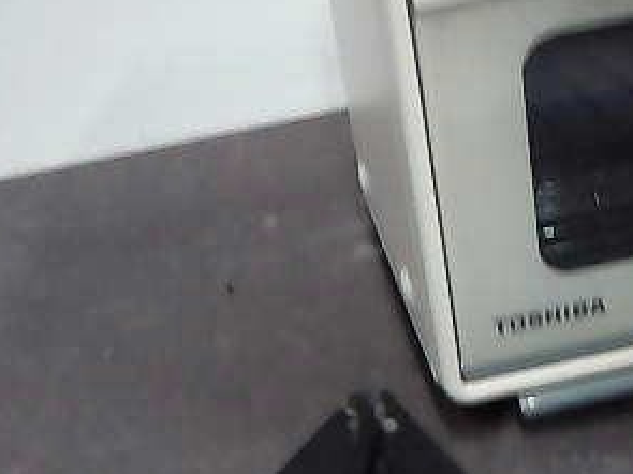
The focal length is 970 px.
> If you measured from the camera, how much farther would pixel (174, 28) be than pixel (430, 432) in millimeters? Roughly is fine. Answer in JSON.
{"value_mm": 353}
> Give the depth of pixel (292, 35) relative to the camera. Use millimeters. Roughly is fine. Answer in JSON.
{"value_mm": 754}
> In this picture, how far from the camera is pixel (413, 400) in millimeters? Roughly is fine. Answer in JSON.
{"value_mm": 410}
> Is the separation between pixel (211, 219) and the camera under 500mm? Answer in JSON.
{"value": false}
